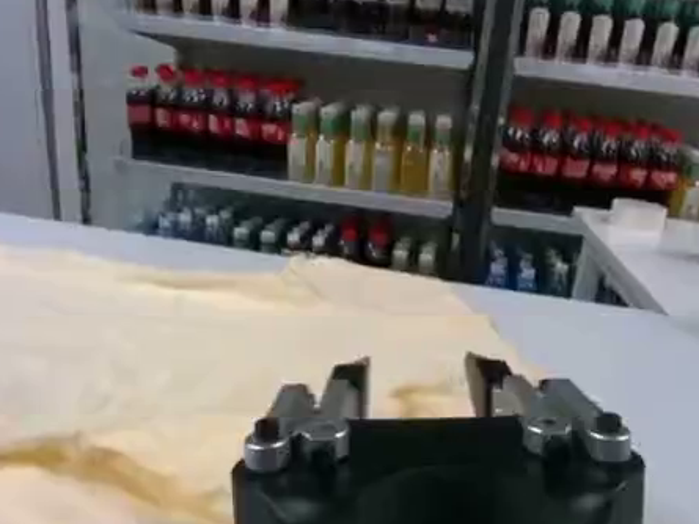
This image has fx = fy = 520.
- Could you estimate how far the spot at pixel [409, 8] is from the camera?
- It's about 1.242 meters away.
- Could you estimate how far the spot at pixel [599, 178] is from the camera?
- It's about 1.209 meters away.
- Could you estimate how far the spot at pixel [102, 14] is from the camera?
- It's about 1.329 meters away.
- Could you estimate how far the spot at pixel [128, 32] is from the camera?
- It's about 1.412 meters away.
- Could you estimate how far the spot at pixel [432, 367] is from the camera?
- It's about 0.387 meters away.
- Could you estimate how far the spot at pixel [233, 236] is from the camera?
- It's about 1.445 meters away.
